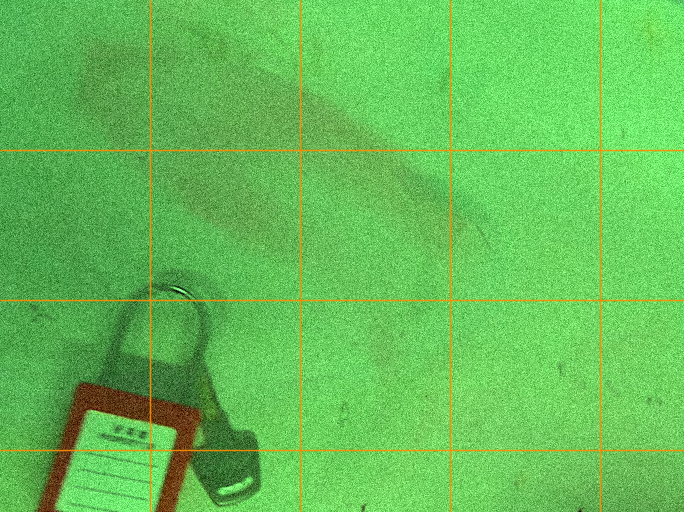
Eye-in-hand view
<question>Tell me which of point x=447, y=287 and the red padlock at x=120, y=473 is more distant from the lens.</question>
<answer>Point x=447, y=287</answer>
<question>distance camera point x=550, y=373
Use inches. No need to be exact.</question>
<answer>11 inches</answer>
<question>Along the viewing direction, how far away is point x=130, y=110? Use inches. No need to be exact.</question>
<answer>11 inches</answer>
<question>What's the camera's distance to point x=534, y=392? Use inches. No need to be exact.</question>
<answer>11 inches</answer>
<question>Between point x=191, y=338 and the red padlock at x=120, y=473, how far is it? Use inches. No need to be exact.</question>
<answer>2 inches</answer>
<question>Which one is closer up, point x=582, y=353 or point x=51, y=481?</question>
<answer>Point x=51, y=481</answer>
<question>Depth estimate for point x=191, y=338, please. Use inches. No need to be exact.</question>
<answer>10 inches</answer>
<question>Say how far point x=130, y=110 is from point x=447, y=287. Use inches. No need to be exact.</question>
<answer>6 inches</answer>
